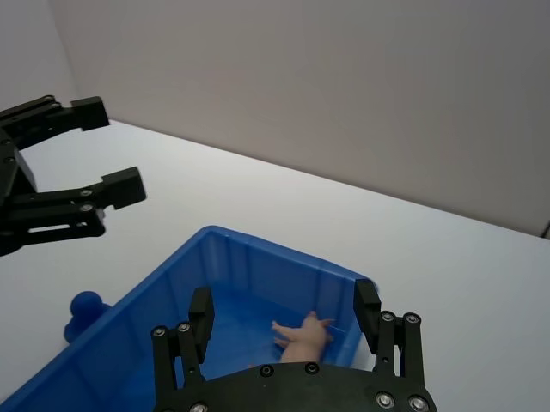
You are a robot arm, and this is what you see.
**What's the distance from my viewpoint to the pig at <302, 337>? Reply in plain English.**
From the viewpoint of this photo, the pig at <302, 337> is 11.2 in away.

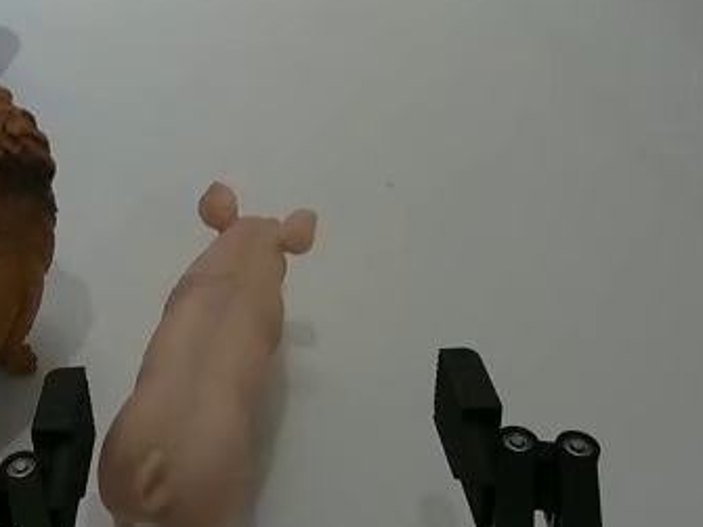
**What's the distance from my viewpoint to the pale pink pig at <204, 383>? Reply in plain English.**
From the viewpoint of this photo, the pale pink pig at <204, 383> is 7.0 in away.

